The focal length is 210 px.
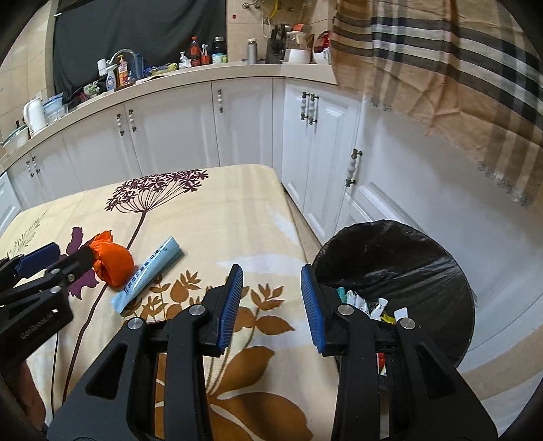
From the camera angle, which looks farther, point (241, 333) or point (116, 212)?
point (116, 212)

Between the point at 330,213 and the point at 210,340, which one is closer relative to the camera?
the point at 210,340

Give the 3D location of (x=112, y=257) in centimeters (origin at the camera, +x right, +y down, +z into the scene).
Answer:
(-13.3, 3.2, 13.5)

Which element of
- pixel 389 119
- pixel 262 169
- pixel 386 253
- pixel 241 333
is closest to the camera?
pixel 241 333

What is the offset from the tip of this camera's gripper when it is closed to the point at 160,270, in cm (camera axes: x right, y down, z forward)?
(-10.0, 0.8, 3.1)

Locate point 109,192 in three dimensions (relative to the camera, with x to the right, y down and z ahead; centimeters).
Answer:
(-27.4, -4.5, 27.1)

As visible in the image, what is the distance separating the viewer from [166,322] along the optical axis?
0.239 ft

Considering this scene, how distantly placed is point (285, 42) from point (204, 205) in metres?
1.25

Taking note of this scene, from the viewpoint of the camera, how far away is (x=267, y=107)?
0.94 metres

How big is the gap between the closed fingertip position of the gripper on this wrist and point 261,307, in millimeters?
33

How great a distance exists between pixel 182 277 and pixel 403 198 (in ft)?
1.50

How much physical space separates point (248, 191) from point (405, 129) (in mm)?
359

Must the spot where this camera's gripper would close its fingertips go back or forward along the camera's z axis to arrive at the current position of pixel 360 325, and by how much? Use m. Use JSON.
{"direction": "back", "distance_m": 0.062}

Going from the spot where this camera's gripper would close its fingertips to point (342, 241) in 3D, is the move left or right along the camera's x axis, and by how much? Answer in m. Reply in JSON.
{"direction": "right", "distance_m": 0.106}

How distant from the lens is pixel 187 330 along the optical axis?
0.06 meters

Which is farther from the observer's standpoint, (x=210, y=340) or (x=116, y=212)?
(x=116, y=212)

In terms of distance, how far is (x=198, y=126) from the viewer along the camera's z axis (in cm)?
89.7

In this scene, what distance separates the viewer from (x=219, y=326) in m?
0.07

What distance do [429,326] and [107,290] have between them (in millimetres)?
432

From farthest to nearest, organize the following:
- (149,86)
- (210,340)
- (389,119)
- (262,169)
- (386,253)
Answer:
1. (149,86)
2. (389,119)
3. (386,253)
4. (262,169)
5. (210,340)

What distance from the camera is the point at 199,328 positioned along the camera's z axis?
7.0cm

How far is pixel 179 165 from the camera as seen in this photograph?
99.3 cm

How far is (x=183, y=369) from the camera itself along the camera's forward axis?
47 millimetres

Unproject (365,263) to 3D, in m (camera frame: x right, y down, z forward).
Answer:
(0.171, 0.082, 0.351)

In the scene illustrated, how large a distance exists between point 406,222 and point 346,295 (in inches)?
9.29

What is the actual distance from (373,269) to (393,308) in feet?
0.29

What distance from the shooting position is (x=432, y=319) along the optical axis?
0.770 ft
